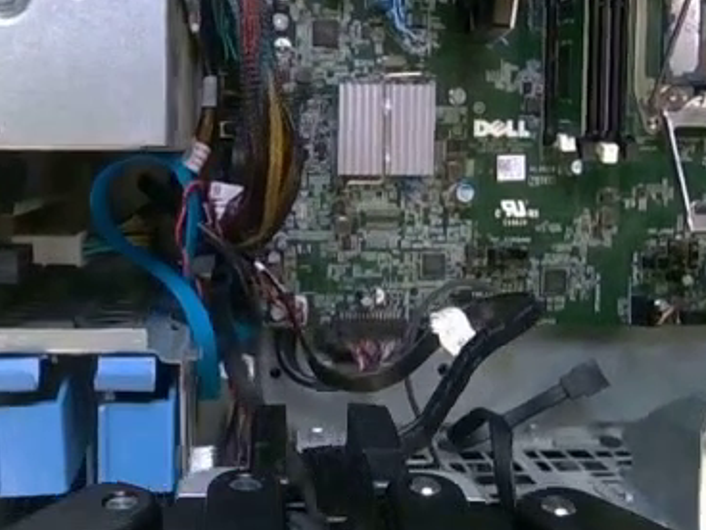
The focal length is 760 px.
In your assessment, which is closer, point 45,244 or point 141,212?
point 45,244

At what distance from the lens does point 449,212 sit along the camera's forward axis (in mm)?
357

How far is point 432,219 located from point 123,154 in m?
0.151

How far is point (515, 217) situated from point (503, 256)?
0.061 feet

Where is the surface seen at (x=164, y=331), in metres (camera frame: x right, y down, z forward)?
(-0.058, 0.020, 0.231)

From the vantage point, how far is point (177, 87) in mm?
208

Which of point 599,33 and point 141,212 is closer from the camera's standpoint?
point 141,212

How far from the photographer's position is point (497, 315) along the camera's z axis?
14.11 inches

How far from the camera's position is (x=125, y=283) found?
0.270m

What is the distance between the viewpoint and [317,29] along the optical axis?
332mm

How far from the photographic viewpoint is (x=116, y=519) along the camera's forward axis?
4.08 inches

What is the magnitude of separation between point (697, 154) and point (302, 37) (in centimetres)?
19.3

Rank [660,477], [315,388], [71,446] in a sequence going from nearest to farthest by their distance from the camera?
[71,446]
[660,477]
[315,388]

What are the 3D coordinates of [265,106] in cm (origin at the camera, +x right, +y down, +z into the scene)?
(-3.0, -5.5, 25.8)

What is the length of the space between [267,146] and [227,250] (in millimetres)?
39

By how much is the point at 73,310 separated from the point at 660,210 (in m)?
0.275

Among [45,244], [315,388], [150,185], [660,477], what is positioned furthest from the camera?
[315,388]

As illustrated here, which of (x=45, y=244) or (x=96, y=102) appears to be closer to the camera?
(x=96, y=102)

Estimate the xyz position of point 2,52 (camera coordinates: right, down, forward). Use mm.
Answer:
(-90, -54, 182)

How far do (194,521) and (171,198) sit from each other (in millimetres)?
181

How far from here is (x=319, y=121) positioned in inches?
13.39

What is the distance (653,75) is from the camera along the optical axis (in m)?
0.361

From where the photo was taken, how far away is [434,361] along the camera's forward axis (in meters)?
0.369
